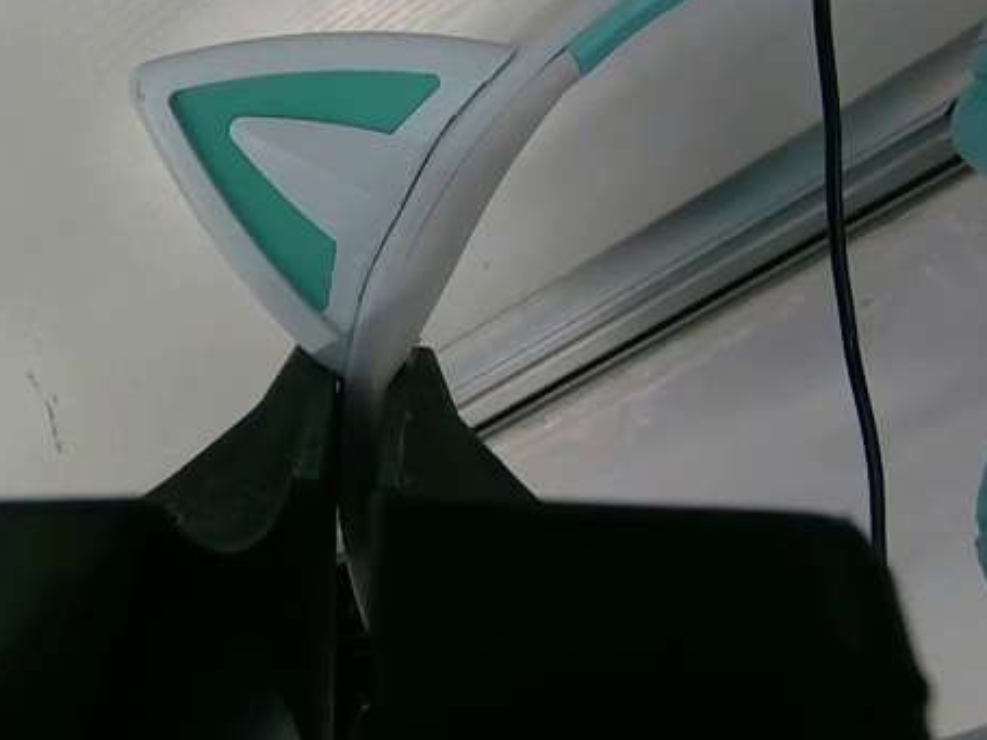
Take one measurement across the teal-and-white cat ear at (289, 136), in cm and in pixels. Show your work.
True span ≈ 3.9 cm
Edge pixels: (152, 63), (405, 199)
Span in the image = √((405 − 152)² + (199 − 63)²) = 287 px
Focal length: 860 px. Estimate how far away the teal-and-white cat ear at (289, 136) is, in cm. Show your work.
Distance from the camera = focal length × true span / span in the image = 860 × 3.9 / 287 = 11.7 cm
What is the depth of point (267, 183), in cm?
11.9
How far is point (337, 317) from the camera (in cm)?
12.4
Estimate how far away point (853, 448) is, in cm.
32.6
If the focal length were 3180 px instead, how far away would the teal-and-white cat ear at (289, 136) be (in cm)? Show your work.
Distance from the camera = focal length × true span / span in the image = 3180 × 3.9 / 287 = 43.2 cm
